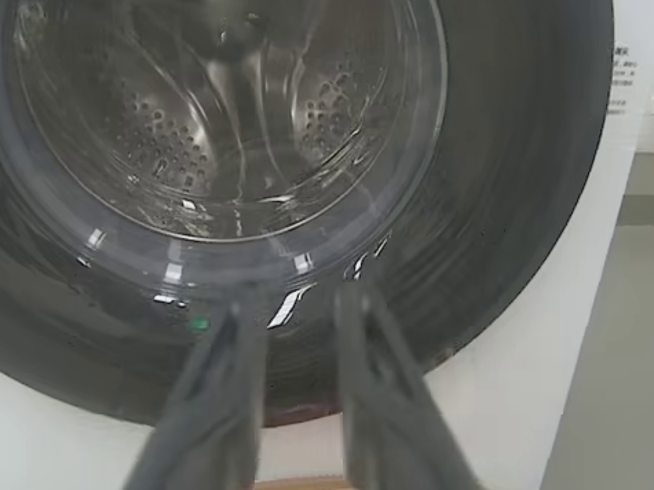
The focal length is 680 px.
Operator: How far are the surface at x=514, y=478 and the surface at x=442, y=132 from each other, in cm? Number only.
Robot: 31.5
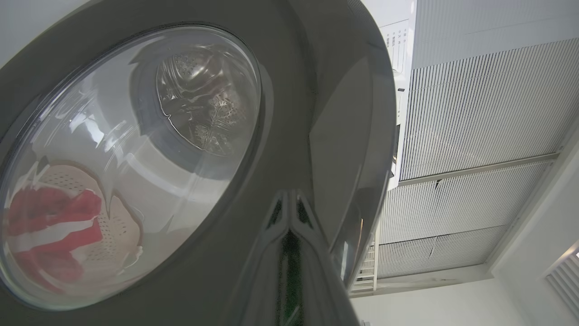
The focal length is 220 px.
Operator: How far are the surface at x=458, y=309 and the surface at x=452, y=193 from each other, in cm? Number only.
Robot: 135.0
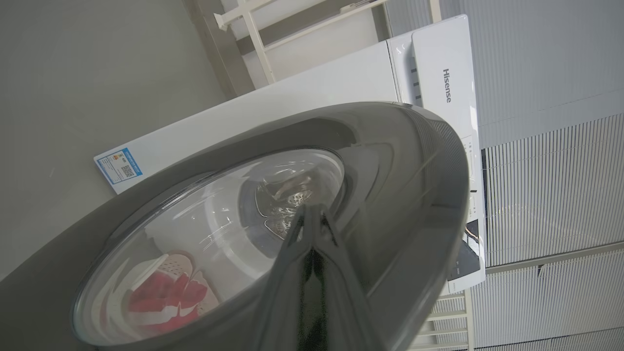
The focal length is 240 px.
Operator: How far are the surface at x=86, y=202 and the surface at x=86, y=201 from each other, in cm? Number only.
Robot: 0.3
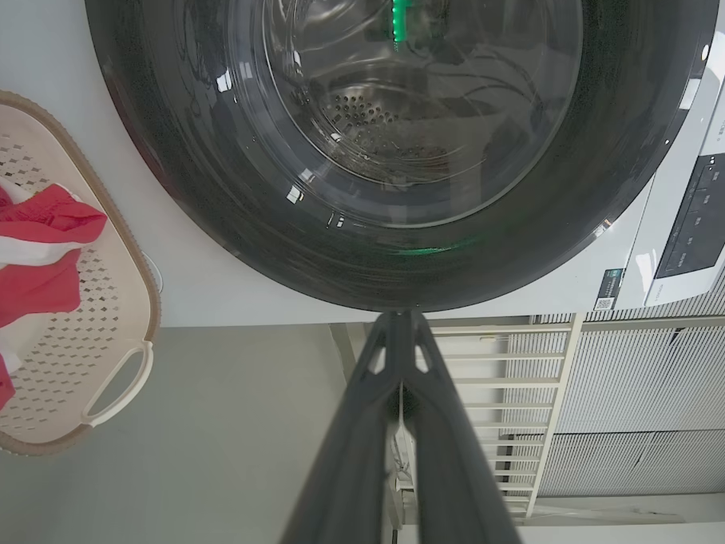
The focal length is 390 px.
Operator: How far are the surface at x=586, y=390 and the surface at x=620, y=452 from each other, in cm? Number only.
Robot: 66.4
